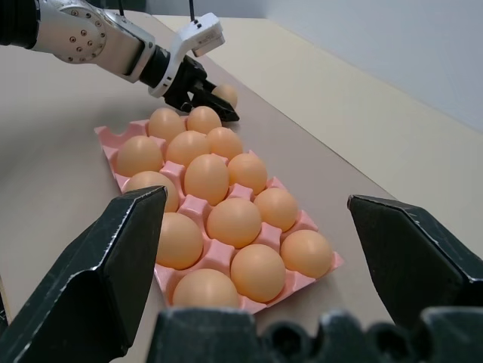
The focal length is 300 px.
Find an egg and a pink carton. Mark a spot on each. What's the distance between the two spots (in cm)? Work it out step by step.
Egg: at (257, 268), depth: about 20.1 cm
Pink carton: at (216, 255), depth: about 21.4 cm
Difference across the image: about 2.9 cm
Depth difference = 21.4 - 20.1 = 1.3 cm
Straight-line distance = sqrt(difference across the image^2 + depth difference^2) = sqrt(2.9^2 + 1.3^2) = 3.2 cm
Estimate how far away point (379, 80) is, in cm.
69.9
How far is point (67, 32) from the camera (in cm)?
27.2
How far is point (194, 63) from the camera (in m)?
0.370
